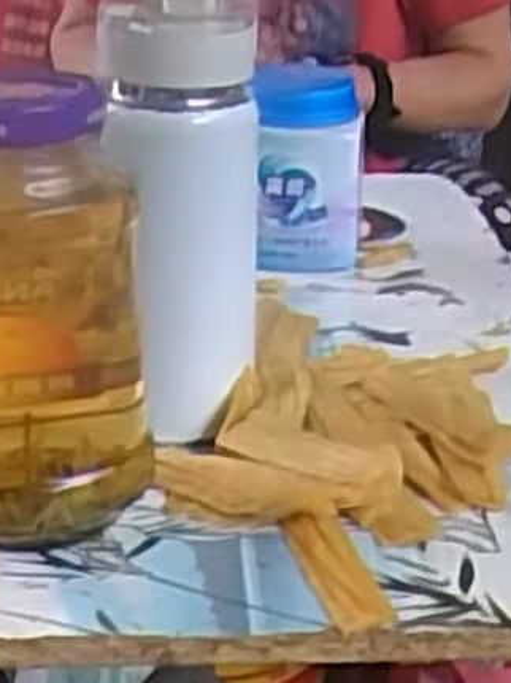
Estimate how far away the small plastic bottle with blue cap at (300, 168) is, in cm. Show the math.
Endpoints: (305, 64), (311, 273)
Real size ≈ 13.5 cm
Size in the image = √((311 - 305)² + (273 - 64)²) = 209 px
Focal length ≈ 1220 px
Distance = focal length × real size / size in the image = 1220 × 13.5 / 209 = 78.8 cm
